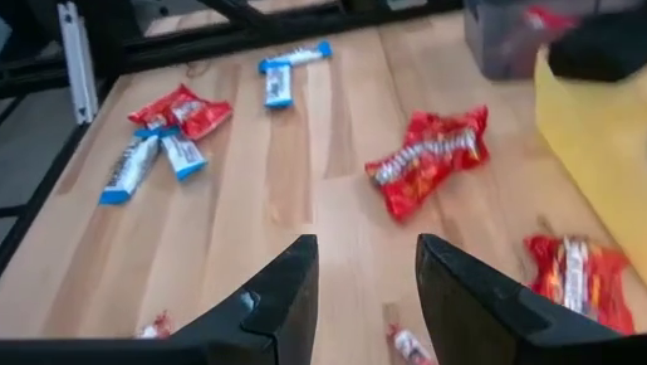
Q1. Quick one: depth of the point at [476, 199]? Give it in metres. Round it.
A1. Approx. 0.32 m.

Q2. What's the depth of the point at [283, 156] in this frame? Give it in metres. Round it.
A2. Approx. 0.40 m.

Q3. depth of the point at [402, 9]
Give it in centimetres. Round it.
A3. Approx. 55 cm.

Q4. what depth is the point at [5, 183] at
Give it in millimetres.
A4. Approx. 1986 mm.

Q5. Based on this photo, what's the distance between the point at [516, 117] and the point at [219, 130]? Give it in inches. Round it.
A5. Approx. 12 in.

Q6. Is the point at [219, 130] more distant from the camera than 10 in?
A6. Yep.

